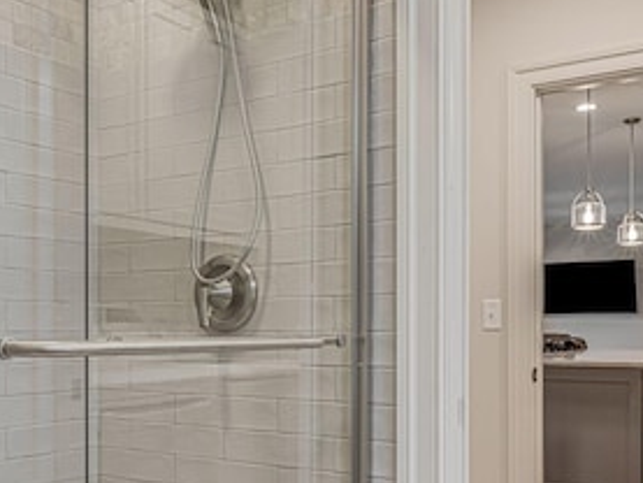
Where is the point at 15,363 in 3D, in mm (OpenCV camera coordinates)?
(-450, 178, 1128)

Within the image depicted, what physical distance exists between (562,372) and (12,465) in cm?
442

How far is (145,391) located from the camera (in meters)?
1.24

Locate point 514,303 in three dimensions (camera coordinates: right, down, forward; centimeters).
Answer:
(77, 26, 332)

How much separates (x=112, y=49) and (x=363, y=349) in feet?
2.68

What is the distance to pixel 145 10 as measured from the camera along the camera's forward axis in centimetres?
132

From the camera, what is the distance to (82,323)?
45.9 inches

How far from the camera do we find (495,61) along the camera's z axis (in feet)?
11.5

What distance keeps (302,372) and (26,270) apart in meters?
0.64

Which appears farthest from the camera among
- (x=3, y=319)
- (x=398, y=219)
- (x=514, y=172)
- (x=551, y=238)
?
(x=551, y=238)

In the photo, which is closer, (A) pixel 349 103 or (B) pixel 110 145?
(B) pixel 110 145

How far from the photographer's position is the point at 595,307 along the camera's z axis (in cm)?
1200

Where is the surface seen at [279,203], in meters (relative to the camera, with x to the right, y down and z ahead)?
(-0.08, -0.07, 1.58)

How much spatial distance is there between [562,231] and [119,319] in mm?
11494

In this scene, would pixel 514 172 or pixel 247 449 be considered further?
pixel 514 172

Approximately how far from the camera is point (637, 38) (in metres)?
3.23

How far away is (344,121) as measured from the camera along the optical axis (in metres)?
1.75

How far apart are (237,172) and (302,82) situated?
0.28 m

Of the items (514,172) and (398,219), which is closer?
(398,219)

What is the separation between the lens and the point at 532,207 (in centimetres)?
336

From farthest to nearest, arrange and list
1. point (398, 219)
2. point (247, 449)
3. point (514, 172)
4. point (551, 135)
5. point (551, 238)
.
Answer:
point (551, 238) → point (551, 135) → point (514, 172) → point (398, 219) → point (247, 449)

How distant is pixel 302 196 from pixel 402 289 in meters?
0.29

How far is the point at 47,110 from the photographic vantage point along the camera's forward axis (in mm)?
1173
